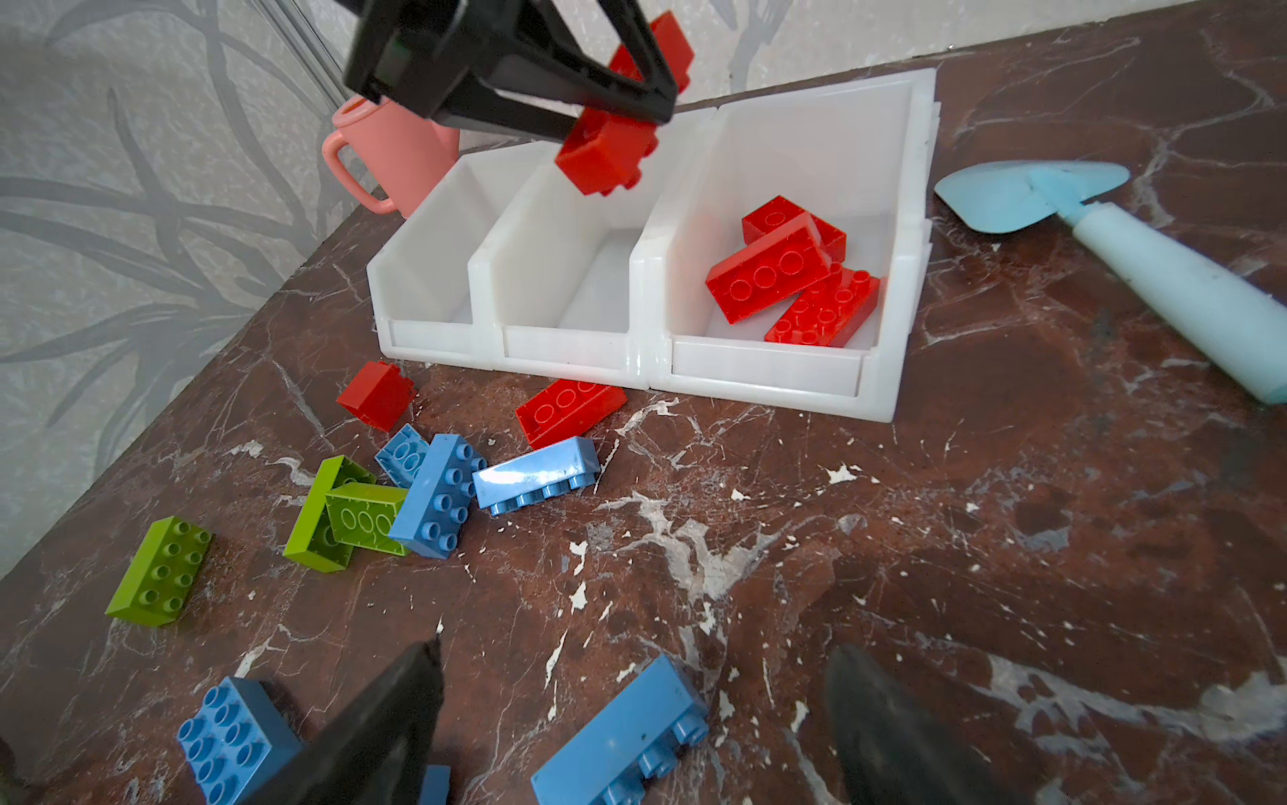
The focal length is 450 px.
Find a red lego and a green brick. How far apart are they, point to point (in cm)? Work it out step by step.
Red lego: at (570, 406), depth ≈ 27.7 cm
Green brick: at (149, 599), depth ≈ 30.8 cm
Difference in the image plane ≈ 31.5 cm
Depth difference = 30.8 - 27.7 = 3.1 cm
Distance = sqrt(difference in the image plane^2 + depth difference^2) = sqrt(31.5^2 + 3.1^2) = 31.7 cm
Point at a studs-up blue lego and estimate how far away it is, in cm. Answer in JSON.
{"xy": [238, 742], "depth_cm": 22.8}
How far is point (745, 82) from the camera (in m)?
0.503
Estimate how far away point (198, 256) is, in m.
0.591
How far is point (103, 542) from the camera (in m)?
0.411
